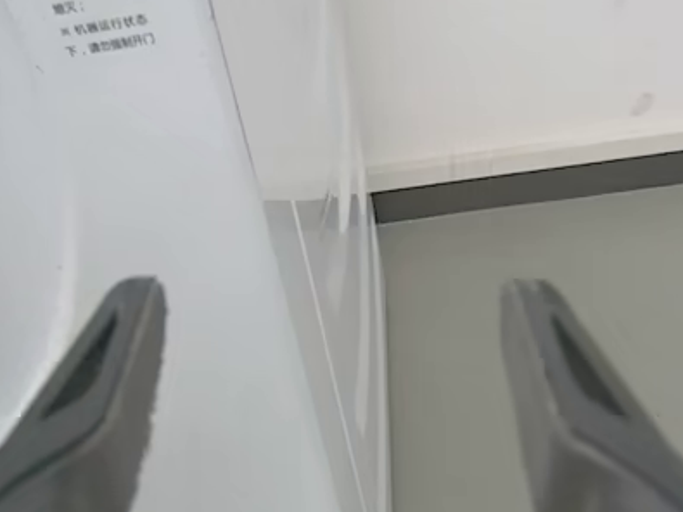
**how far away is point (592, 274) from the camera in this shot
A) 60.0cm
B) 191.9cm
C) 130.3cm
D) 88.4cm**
D

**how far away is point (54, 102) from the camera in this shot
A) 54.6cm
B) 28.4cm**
B

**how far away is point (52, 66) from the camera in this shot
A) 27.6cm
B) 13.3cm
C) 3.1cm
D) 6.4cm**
A

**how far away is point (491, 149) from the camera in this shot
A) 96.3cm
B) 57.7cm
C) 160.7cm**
A

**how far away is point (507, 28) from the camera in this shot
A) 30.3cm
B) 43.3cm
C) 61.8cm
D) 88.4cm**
D

